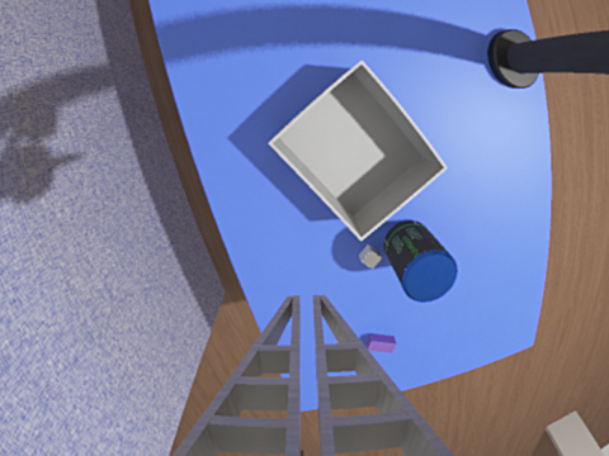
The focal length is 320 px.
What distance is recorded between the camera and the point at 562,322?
1328mm

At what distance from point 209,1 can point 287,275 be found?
16.17 inches

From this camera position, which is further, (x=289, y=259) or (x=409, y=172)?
(x=289, y=259)

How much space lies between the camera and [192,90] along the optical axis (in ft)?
1.269

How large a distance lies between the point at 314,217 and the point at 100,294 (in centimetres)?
44.9

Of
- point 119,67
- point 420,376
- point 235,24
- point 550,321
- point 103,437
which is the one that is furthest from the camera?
point 550,321

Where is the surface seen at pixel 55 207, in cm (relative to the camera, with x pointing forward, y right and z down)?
(46.4, -45.1, -3.8)

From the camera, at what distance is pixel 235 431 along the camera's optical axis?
1.93 inches

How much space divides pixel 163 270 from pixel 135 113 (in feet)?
1.513

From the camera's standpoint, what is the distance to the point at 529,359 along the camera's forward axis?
4.646 ft

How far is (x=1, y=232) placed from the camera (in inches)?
13.15

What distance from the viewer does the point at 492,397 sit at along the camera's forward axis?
1523mm

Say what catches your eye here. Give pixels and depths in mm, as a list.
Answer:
- can (420, 261): 357 mm
- block (369, 256): 453 mm
- bin (359, 151): 416 mm

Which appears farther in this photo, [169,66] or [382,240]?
[382,240]

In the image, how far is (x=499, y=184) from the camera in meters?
0.434

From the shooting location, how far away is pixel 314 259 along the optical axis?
47.8 cm

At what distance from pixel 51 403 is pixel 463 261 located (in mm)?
697

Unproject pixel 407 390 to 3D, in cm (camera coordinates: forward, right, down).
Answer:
(144.9, 52.7, 83.1)
